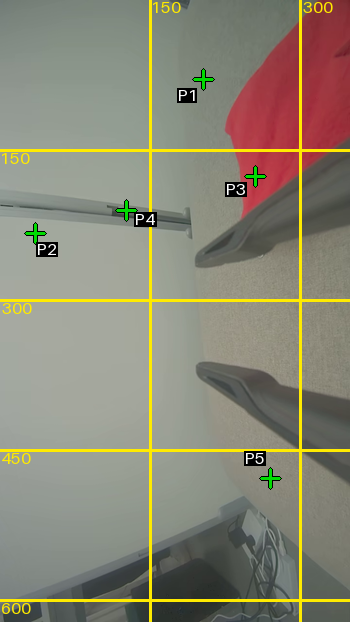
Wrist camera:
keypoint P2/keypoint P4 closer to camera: Keypoint P2.
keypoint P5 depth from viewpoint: 35.0 cm.
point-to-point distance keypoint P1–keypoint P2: 55.8 cm.
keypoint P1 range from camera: 44.4 cm.
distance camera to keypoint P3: 27.4 cm.
